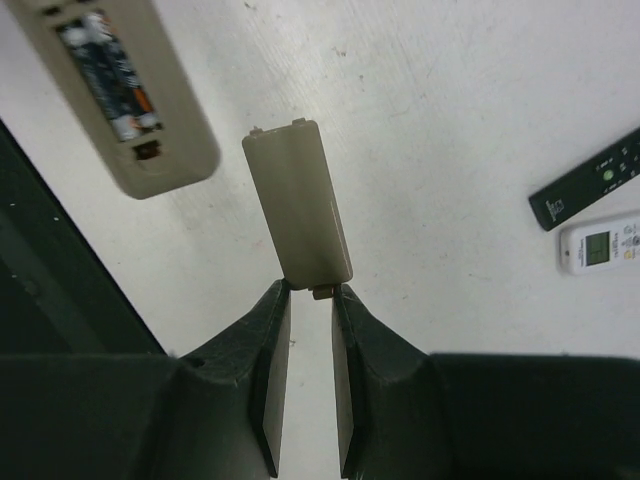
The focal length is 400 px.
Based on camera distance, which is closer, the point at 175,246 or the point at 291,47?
the point at 291,47

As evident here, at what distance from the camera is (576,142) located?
36.8 centimetres

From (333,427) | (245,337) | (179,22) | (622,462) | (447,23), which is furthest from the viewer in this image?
(333,427)

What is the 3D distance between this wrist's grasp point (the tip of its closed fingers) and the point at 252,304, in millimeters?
228

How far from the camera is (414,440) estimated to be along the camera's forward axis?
3.4 cm

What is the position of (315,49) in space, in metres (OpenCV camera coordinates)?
(-0.002, -0.156, 0.323)

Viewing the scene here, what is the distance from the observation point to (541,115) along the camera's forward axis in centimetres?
35.8

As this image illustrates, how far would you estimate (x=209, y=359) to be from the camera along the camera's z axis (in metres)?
0.073

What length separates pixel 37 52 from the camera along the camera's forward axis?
0.469 ft

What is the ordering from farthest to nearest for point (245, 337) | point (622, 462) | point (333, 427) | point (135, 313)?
point (333, 427)
point (135, 313)
point (245, 337)
point (622, 462)

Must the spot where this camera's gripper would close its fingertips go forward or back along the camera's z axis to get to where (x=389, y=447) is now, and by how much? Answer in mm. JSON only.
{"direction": "back", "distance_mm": 105}

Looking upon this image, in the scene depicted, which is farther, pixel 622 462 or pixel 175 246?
pixel 175 246

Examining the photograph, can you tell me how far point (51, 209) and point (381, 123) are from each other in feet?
0.952

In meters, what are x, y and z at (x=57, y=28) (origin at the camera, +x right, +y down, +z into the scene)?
(-0.093, -0.075, 0.139)

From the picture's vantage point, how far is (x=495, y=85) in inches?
13.67

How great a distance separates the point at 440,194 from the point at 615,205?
0.183 m

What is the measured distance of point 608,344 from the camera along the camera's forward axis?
424 mm

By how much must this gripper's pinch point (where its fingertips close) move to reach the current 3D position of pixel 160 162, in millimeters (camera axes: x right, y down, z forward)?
(-63, -51, 16)

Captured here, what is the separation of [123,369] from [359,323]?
0.071 m

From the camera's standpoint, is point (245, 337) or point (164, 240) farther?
point (164, 240)

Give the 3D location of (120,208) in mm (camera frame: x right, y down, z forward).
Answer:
(-168, -26, 333)

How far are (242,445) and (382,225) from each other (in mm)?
315

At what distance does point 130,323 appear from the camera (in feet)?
1.168

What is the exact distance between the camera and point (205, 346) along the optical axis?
84mm

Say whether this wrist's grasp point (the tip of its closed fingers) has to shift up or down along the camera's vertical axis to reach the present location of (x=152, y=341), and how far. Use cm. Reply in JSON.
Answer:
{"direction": "down", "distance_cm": 7.7}

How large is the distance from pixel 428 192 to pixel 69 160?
1.015ft

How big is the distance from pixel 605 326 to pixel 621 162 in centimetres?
17.6
